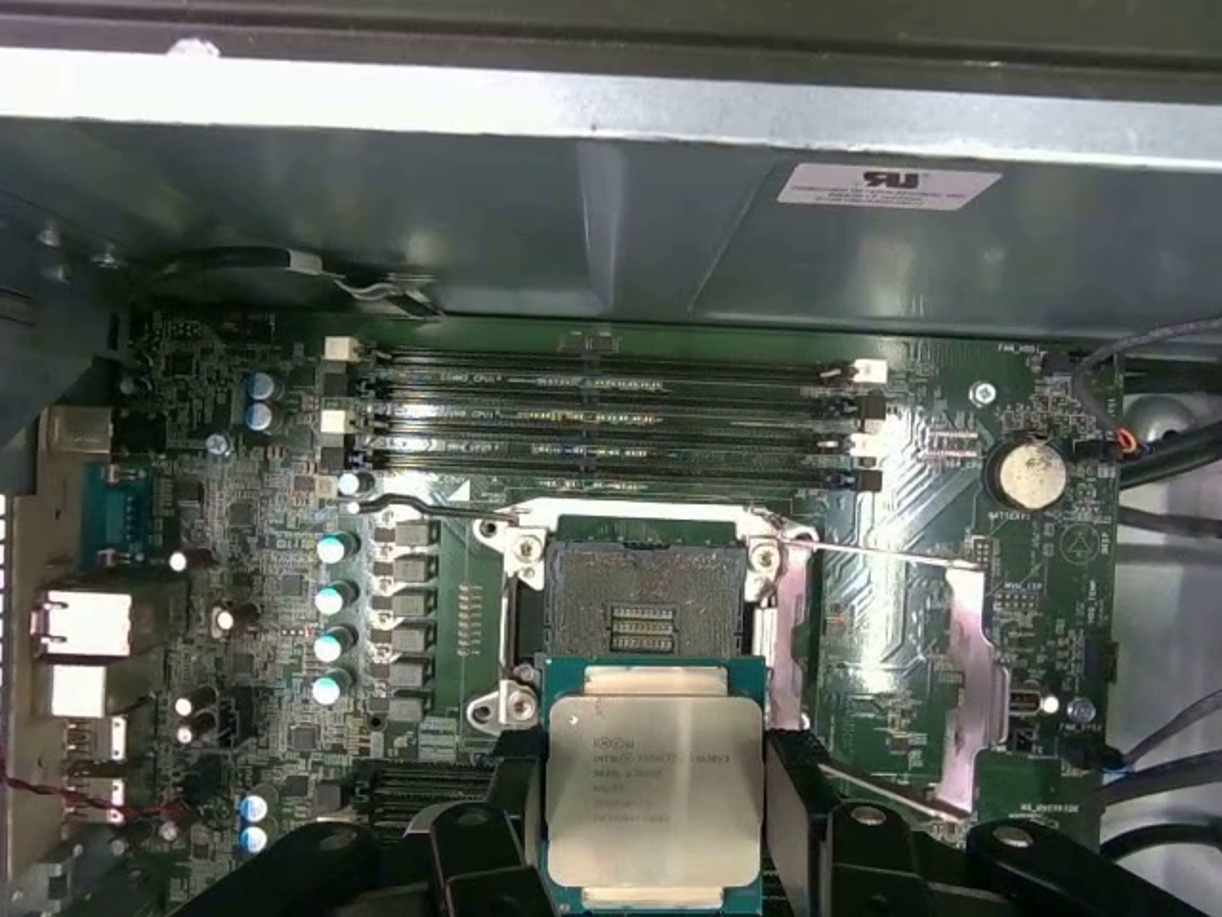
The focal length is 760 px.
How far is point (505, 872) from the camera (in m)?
0.091
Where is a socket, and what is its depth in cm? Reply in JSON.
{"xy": [640, 602], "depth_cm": 22.5}
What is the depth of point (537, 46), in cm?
7.8
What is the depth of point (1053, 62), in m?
0.078
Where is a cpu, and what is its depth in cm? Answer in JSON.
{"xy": [653, 767], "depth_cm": 14.5}
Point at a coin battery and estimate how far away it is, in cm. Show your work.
Pixel: (1032, 472)
Edge pixels: (986, 475), (1068, 475)
Apparent size = 1068 - 986 = 82 px
True size: about 2.4 cm
Distance = focal length * true size / apparent size = 760 * 2.4 / 82 = 22.2 cm
